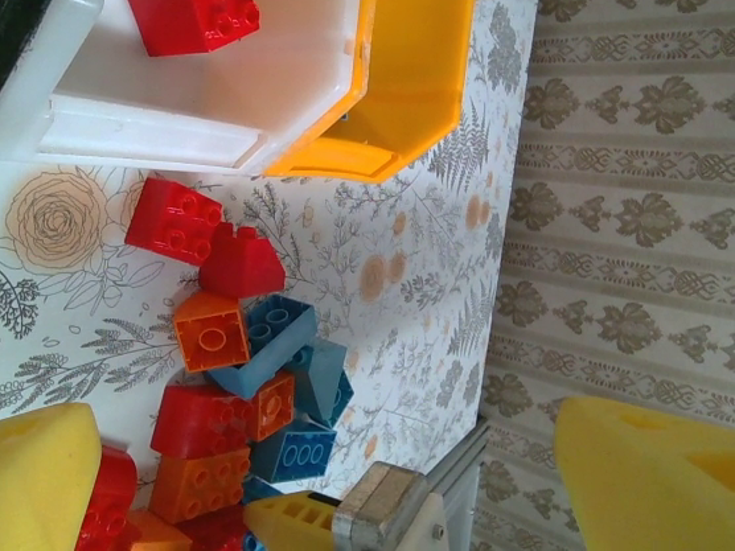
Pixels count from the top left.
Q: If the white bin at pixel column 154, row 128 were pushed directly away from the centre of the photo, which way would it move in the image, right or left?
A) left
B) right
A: A
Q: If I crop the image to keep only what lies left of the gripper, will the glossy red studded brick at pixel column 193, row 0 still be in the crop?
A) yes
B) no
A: A
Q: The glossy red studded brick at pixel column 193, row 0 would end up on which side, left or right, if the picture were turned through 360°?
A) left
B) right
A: A
